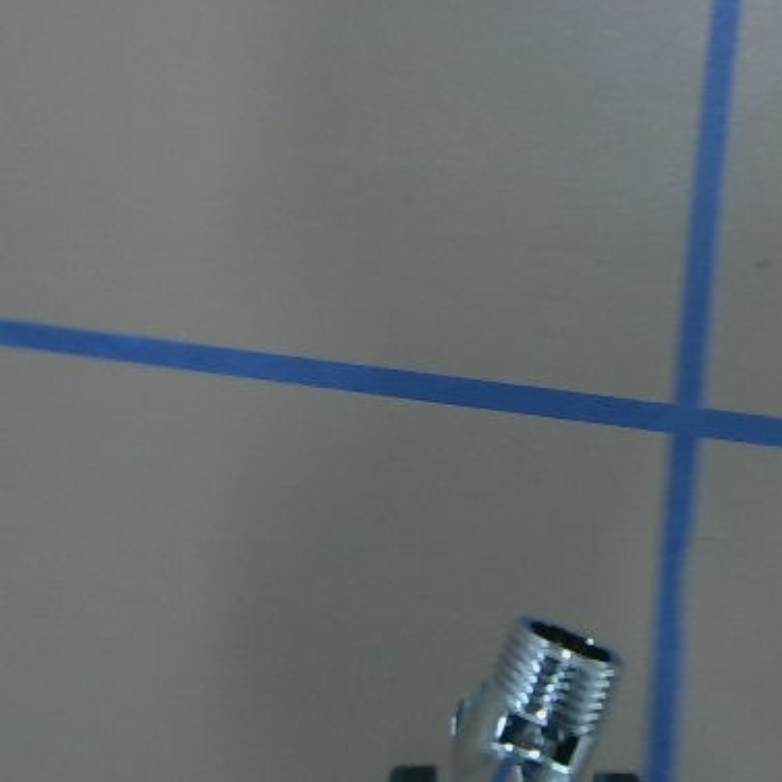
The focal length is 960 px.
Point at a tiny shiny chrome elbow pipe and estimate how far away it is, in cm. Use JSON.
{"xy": [525, 729], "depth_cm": 15.3}
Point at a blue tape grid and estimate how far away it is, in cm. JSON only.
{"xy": [683, 417], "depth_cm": 32.9}
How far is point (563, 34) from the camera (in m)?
0.348
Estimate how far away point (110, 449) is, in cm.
35.3
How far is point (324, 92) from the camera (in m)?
0.357
